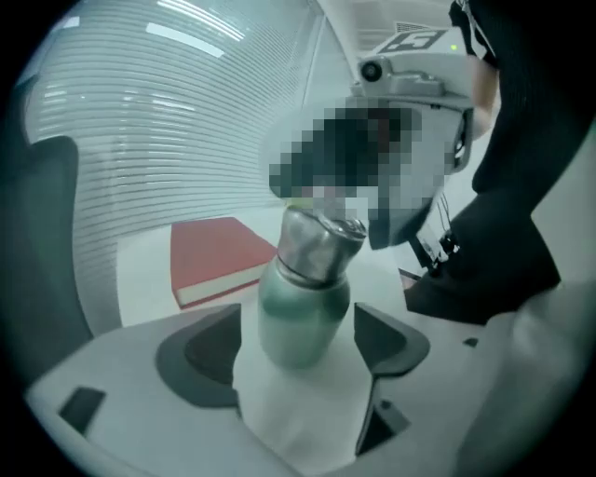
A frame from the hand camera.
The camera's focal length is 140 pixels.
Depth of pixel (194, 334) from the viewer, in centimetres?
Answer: The estimated depth of pixel (194, 334) from the camera is 3.1 cm.
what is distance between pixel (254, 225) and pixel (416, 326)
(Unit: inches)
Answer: The direct distance between pixel (254, 225) and pixel (416, 326) works out to 18.6 in.
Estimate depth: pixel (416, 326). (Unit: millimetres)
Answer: Along the camera's viewing axis, pixel (416, 326) is 154 mm out.
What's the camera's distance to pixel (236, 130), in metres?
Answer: The depth of pixel (236, 130) is 0.412 m.
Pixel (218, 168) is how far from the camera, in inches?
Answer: Along the camera's viewing axis, pixel (218, 168) is 16.6 in out.
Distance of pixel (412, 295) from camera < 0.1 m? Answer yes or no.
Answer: no
